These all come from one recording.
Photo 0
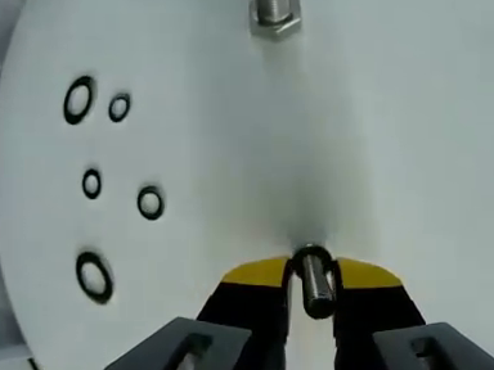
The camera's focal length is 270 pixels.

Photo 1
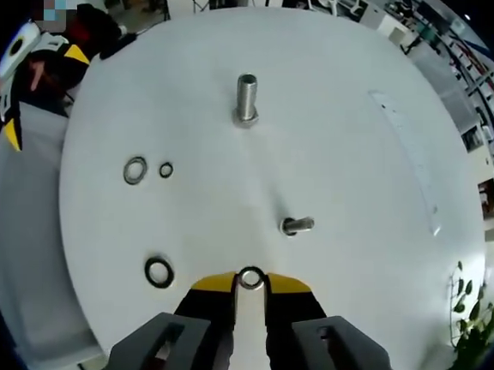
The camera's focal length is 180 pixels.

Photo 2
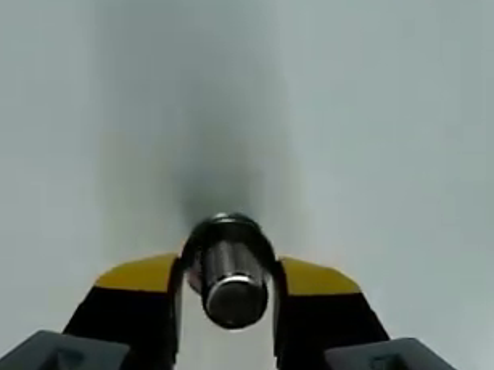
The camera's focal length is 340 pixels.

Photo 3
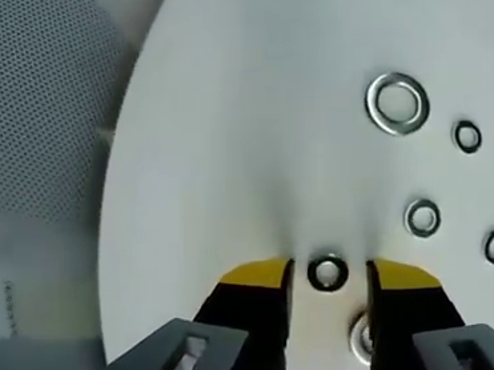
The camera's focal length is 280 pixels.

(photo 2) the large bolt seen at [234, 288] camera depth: 0.090 meters
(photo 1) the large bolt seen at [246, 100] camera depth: 0.170 meters
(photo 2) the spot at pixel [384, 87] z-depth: 0.161 meters
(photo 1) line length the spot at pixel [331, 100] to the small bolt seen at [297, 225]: 0.206 meters
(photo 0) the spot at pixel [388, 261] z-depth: 0.123 meters
